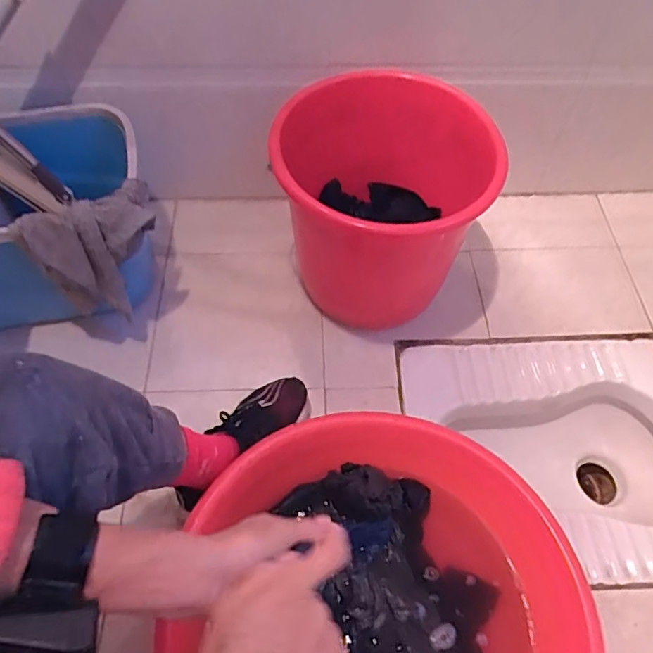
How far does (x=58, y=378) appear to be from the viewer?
1.332 ft

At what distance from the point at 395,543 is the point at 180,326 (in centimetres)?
55.1

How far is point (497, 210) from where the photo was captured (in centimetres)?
116.0

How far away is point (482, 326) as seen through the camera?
1.026 meters

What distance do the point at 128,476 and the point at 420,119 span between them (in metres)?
0.741

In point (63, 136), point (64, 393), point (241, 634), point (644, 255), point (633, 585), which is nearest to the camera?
point (241, 634)

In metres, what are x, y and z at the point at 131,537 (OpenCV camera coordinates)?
(-0.130, 0.140, 0.357)

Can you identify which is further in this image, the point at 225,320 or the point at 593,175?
the point at 593,175

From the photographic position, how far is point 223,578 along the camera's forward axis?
0.364 meters

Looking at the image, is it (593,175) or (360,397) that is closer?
(360,397)

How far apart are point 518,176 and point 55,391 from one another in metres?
1.071

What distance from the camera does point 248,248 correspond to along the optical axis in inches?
43.83

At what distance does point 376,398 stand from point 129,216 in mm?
498

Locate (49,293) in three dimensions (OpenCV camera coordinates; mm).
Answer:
(-449, -53, 871)

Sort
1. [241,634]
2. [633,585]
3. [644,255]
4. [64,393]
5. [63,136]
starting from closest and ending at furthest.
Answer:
[241,634], [64,393], [633,585], [63,136], [644,255]

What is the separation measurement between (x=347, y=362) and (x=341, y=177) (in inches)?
15.13

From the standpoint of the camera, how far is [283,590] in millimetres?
340

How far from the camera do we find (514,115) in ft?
3.504

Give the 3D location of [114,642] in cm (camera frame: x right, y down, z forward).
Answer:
(-26.6, 39.6, 67.4)

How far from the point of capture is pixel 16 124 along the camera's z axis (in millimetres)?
925

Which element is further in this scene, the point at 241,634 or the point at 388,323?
the point at 388,323

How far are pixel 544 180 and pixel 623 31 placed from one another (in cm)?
32.7

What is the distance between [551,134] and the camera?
1.089m
